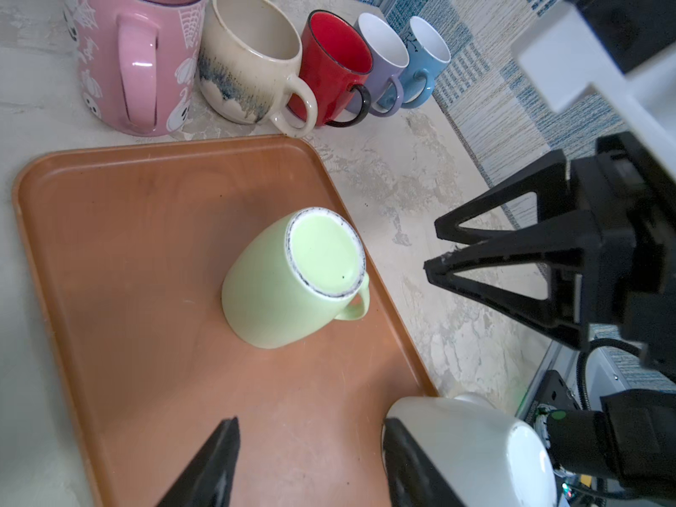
Taking max over x of the image's centre point and the tray at column 140, row 220, which would be picked, the object or the centre? Return JSON. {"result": "the centre"}
Measuring x from the photo's centre, increasing to the left, is the tray at column 140, row 220's horizontal error positive or negative? Return JSON. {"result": "positive"}
If something moved straight from the lens to each object at the same pace, which trip, to the green mug at column 295, row 280 or the cream mug at column 250, row 57, would be slower? Return JSON. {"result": "the cream mug"}
Moving straight from the camera at a steady speed, which of the red mug at column 340, row 78 or the green mug at column 295, row 280 would be reached sooner? Return JSON. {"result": "the green mug"}
